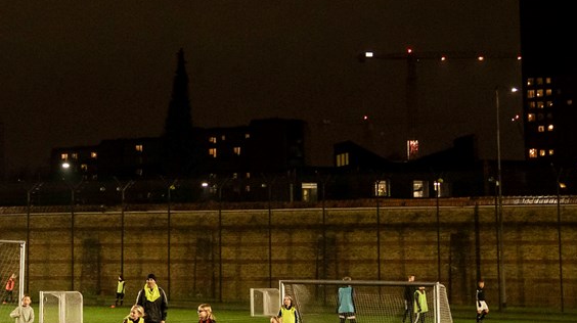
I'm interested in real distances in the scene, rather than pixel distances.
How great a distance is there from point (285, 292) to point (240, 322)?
12.1 m

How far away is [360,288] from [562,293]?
9.28m

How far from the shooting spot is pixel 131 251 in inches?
2134

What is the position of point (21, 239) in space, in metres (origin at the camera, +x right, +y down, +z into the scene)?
(-15.54, 4.57, 56.07)

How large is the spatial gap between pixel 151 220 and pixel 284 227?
791 cm

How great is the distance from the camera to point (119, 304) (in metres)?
46.9

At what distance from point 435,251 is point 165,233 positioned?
15099 mm

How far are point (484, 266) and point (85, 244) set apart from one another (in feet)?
73.3

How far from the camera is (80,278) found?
180ft

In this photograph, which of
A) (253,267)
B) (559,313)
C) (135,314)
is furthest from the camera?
(253,267)

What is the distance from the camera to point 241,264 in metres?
52.2

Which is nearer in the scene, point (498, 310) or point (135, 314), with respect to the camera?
point (135, 314)

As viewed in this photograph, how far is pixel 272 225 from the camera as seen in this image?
51771 mm

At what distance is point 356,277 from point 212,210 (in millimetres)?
9295

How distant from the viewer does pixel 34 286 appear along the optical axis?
182 feet

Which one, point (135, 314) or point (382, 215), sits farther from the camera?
point (382, 215)

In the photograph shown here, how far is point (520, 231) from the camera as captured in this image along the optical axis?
47.1 m

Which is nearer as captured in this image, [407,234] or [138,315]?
[138,315]

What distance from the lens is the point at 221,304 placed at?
4987 centimetres

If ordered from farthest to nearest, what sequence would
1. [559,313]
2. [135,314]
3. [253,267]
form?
[253,267] → [559,313] → [135,314]

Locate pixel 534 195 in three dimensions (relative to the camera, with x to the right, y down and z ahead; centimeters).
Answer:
(1349, 187, 5376)

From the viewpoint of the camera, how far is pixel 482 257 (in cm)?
4774

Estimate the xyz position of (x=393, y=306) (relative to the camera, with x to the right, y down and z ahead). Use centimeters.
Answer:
(476, 659, 4449)
